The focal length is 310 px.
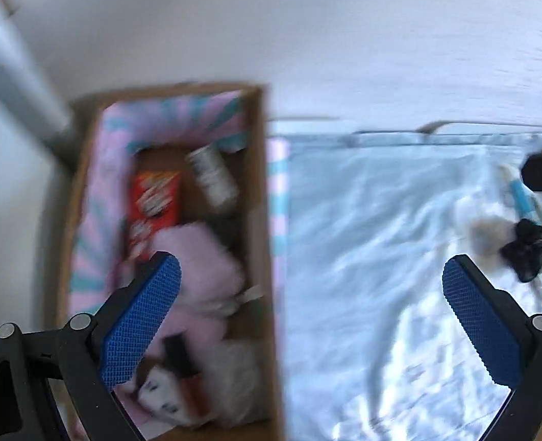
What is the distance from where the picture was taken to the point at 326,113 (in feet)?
0.996

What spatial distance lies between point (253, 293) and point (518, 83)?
13.29 inches

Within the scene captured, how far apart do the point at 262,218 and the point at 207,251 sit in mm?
74

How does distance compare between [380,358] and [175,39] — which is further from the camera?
[380,358]

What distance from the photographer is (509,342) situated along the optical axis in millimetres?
57

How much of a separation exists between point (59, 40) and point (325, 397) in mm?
402

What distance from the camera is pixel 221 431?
239mm

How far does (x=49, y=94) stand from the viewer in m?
0.225

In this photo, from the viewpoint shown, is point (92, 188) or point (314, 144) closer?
point (92, 188)

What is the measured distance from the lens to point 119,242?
0.290 m

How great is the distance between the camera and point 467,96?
264mm

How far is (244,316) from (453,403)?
25.4 centimetres

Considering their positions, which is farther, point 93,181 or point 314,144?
point 314,144

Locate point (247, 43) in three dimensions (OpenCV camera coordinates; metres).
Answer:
(-0.021, -0.132, 0.209)

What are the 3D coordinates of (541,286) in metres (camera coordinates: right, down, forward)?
(0.343, 0.103, 0.287)

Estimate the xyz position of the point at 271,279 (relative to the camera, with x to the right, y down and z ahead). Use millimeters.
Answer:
(0, 40, 211)

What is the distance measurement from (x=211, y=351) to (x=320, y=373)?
0.110 metres

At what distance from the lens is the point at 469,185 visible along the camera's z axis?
1.116ft

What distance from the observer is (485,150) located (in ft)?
1.137

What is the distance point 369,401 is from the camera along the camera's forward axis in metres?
0.274

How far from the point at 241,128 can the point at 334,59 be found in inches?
4.44
